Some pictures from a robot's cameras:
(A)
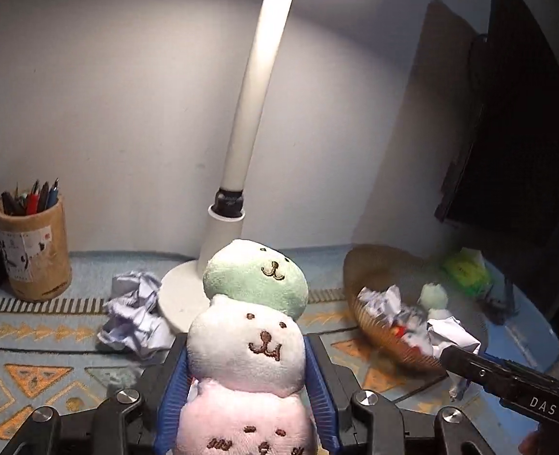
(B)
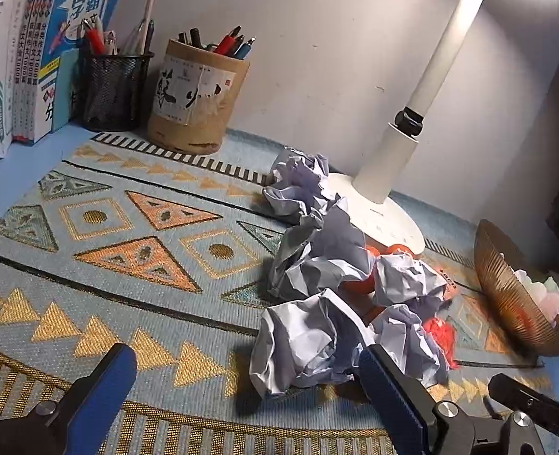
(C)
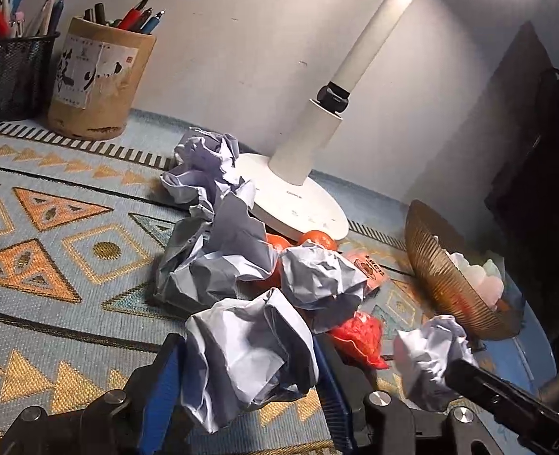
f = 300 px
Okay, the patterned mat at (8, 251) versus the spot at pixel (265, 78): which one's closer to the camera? the patterned mat at (8, 251)
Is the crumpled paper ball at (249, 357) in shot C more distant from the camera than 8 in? no
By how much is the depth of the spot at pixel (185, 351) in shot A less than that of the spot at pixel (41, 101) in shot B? 4.6 in
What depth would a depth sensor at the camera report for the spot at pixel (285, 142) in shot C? around 13.8 in
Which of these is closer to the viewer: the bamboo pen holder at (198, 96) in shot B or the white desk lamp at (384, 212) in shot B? the bamboo pen holder
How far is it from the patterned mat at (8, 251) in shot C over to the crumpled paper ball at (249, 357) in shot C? around 6.3 in
